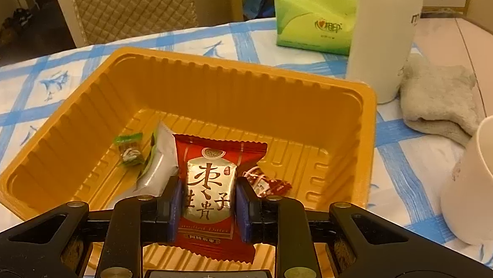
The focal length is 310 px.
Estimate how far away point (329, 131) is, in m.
0.272
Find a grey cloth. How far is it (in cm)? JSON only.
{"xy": [435, 96], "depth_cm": 27.7}
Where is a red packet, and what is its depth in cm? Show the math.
Position in the image: (209, 166)
Opposite edges: (209, 257), (221, 140)
Apparent span = √((221 − 209)² + (257 − 140)²) = 118 px
Physical span ≈ 5.6 cm
Distance = focal length × physical span / apparent span = 310 × 5.6 / 118 = 14.7 cm
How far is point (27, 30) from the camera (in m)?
2.461
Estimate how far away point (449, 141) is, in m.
0.262
